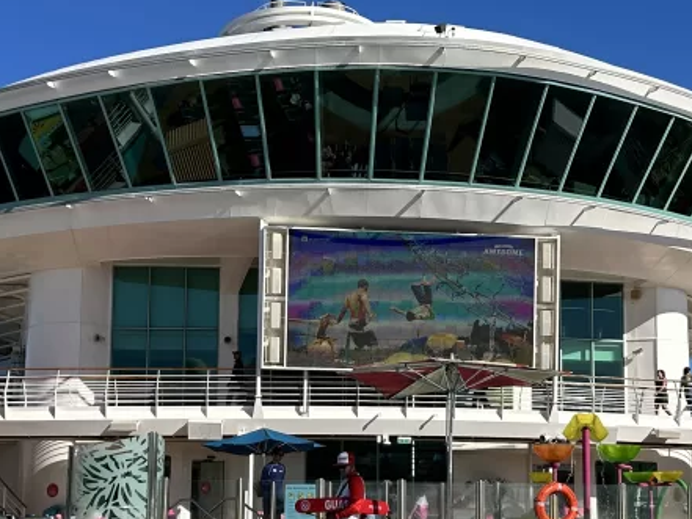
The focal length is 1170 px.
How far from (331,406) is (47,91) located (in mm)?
10927

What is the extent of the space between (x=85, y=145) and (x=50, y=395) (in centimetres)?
672

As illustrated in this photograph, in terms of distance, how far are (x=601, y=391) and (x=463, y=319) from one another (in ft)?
17.7

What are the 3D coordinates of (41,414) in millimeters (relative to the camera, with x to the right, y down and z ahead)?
(-7748, 3963, 29653)

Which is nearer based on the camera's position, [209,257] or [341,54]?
[341,54]

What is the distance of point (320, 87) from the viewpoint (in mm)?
29321

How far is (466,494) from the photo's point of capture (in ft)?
73.9

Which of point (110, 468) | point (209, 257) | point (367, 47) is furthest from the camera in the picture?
point (209, 257)

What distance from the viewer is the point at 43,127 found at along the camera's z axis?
31.3 m

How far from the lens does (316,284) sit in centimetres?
3047

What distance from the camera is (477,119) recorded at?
2971 cm

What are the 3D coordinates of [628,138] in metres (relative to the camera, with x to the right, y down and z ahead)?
(7.43, -3.16, 30.84)

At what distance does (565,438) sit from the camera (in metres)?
26.7

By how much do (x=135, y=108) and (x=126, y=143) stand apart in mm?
969

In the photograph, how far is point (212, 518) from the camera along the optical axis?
26265 millimetres

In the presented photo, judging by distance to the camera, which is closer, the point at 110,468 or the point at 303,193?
the point at 110,468

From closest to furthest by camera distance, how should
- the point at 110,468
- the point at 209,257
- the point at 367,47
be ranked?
the point at 110,468, the point at 367,47, the point at 209,257

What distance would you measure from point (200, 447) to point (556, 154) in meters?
12.4

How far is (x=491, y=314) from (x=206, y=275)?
8978 millimetres

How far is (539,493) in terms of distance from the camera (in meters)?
21.8

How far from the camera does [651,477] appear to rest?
27.2 metres

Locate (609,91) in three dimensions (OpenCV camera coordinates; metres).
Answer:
(6.68, -4.23, 29.78)
